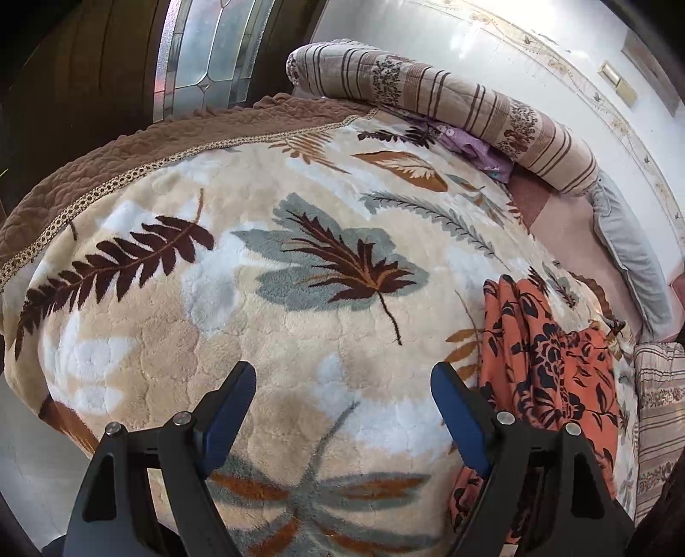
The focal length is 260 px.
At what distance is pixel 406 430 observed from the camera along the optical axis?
143 mm

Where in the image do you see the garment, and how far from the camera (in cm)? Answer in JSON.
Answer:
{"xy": [552, 364], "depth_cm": 16.4}

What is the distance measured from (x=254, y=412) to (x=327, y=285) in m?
0.10

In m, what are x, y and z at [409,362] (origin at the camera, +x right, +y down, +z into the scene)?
(0.047, 0.047, 0.174)

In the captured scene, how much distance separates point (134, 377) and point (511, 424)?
6.86 inches

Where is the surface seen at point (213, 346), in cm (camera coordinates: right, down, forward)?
(-7.2, 2.9, 13.3)

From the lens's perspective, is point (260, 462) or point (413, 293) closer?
point (260, 462)

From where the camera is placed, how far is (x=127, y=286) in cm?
12.6

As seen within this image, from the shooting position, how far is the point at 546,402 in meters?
0.14

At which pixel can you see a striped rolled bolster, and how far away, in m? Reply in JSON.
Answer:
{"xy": [450, 103], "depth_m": 0.379}

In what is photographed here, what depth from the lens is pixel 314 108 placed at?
1.279 ft

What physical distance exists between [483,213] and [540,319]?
0.937 feet

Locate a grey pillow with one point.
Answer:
(629, 253)

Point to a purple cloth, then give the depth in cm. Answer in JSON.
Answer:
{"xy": [471, 146], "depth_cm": 43.6}

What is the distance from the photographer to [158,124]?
9.02 inches

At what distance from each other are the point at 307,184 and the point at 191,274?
0.529ft

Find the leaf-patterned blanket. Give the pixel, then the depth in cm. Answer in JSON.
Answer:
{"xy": [300, 300], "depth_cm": 16.9}

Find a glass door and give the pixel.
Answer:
(206, 56)

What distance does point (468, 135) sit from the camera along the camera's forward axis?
1.400 ft

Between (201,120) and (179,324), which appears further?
(201,120)

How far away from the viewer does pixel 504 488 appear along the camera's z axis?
0.138ft

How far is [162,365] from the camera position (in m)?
0.12

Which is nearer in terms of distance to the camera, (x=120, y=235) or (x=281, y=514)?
(x=281, y=514)
